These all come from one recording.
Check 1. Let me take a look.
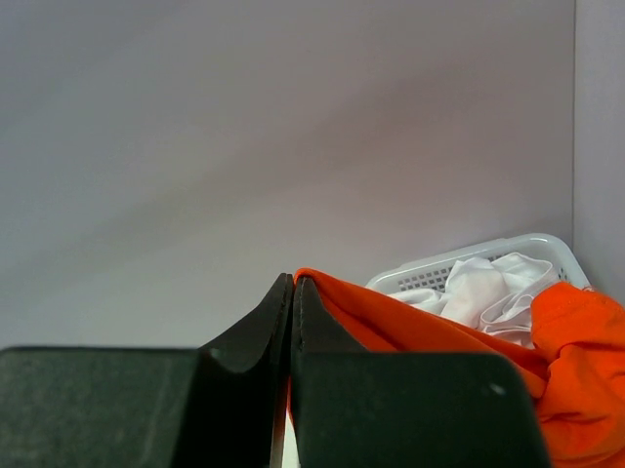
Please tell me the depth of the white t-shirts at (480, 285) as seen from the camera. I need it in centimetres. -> 47.4 centimetres.
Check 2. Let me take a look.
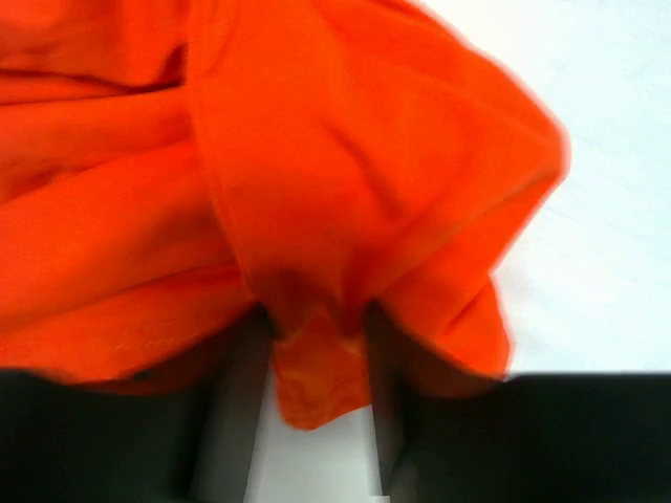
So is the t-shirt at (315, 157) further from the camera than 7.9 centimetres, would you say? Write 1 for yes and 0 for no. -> 1
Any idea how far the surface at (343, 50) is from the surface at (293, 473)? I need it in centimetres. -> 18.1 centimetres.
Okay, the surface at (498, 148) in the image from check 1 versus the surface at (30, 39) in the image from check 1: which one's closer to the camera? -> The surface at (30, 39) in the image from check 1.
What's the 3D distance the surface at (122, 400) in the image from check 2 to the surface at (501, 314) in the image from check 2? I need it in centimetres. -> 16.0 centimetres.
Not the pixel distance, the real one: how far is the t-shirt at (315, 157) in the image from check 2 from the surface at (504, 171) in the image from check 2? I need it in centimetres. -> 6.8 centimetres.
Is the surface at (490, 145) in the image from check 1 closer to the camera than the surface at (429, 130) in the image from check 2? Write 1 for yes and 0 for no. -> 0
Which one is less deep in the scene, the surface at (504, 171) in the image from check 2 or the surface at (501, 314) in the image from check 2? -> The surface at (504, 171) in the image from check 2.
